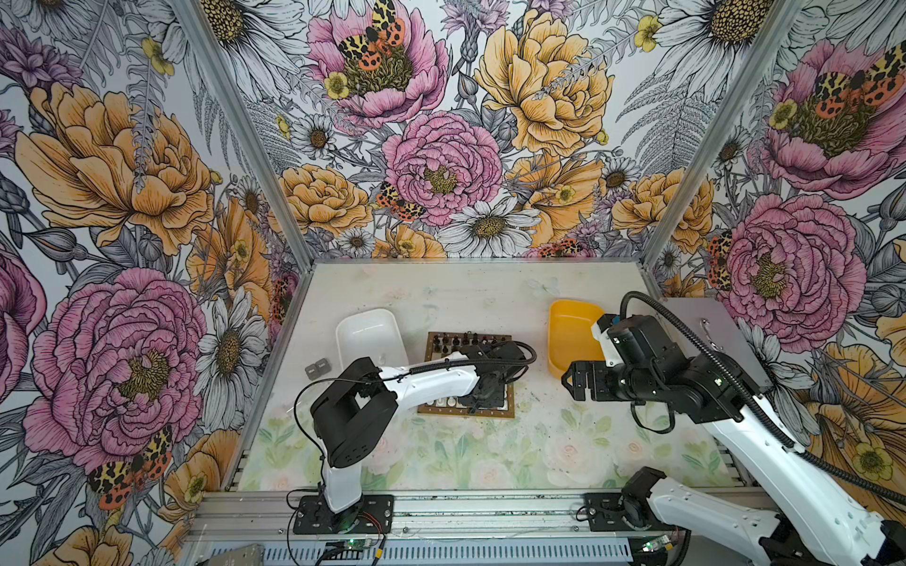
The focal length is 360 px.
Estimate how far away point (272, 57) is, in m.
0.815
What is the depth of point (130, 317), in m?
0.612
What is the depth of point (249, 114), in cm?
90.5
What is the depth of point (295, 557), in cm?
70.2
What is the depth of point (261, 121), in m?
0.921
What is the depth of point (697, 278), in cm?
104.2
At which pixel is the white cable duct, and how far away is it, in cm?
(594, 553), 71.3 cm
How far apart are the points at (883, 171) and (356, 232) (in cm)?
121.5
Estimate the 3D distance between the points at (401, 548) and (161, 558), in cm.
44.1
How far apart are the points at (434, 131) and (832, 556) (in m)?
1.025
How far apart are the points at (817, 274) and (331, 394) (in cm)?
90.5
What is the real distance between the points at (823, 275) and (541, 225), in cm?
68.7
